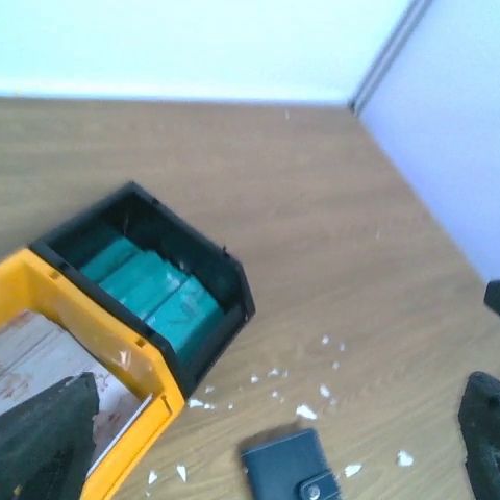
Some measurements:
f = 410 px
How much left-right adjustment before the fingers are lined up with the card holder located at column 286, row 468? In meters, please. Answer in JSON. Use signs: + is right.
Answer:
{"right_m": 0.012}
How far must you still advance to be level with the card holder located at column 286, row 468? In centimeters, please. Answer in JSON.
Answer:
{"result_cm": 17.4}
